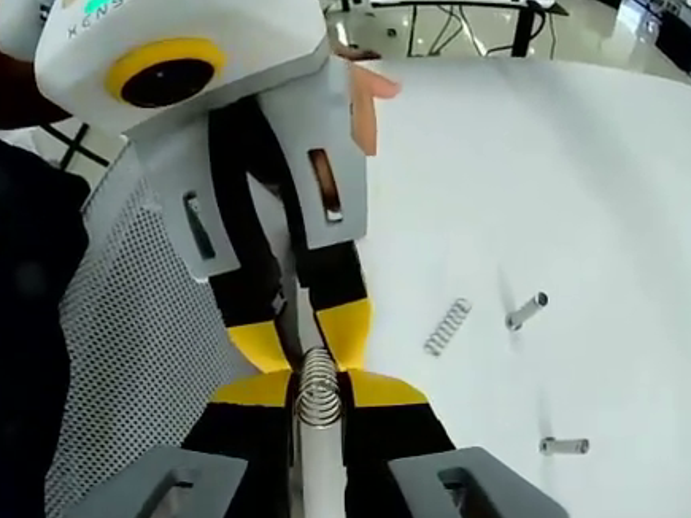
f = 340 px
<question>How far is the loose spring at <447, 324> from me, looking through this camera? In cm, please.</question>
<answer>approximately 27.7 centimetres</answer>
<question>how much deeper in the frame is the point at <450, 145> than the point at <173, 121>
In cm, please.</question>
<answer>approximately 27.9 centimetres</answer>
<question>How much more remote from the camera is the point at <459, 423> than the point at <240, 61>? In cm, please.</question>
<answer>approximately 16.8 centimetres</answer>
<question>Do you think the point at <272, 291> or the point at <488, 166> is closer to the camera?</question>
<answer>the point at <272, 291></answer>
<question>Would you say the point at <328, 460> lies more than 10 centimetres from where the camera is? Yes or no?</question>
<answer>yes</answer>
